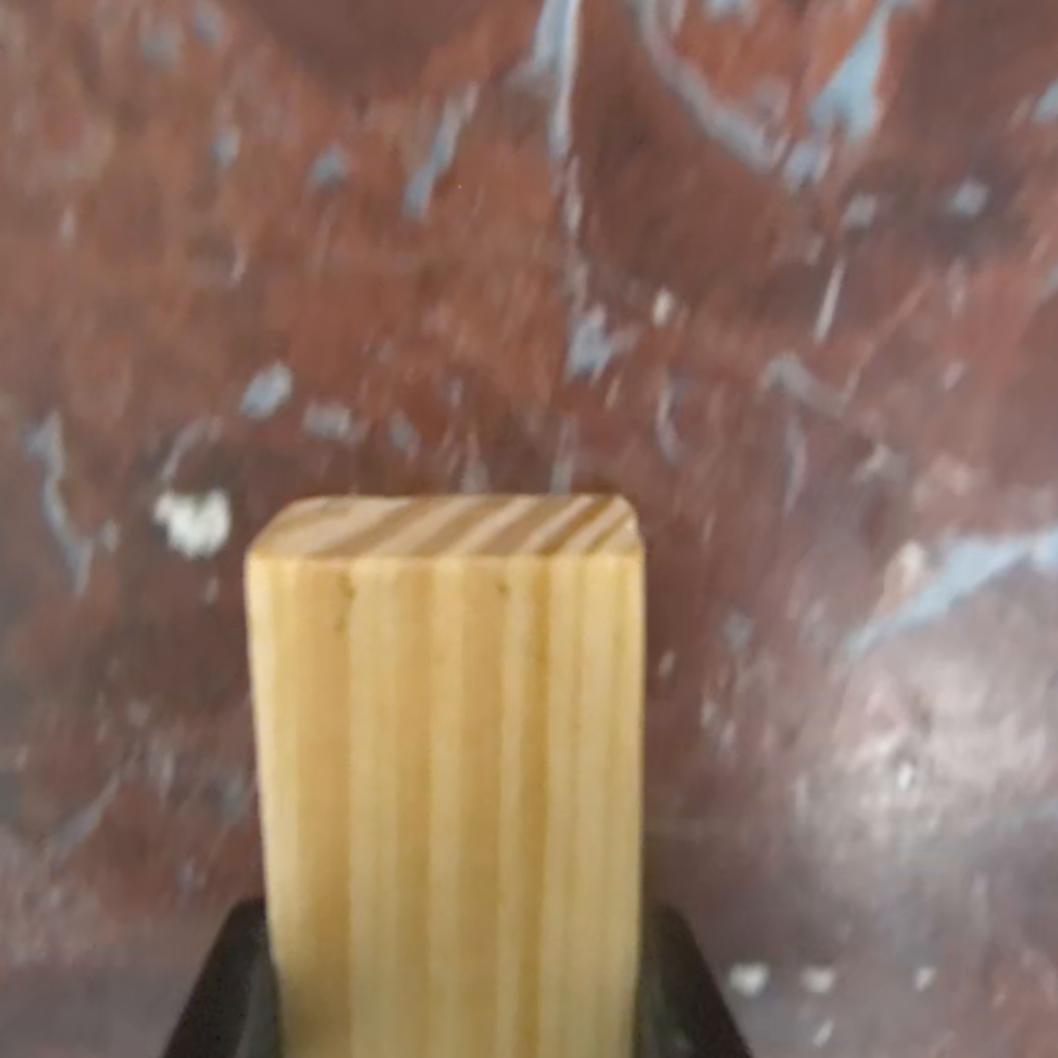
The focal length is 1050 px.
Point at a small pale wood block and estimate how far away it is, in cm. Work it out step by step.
Position in the image: (439, 618)
Edges: (267, 886), (640, 886)
Size in pixels = 640 − 267 = 373 px
Real size ≈ 2.9 cm
Distance = focal length × real size / size in pixels = 1050 × 2.9 / 373 = 8.2 cm
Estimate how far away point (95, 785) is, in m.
0.097
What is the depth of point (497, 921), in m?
0.081
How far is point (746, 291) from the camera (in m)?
0.086
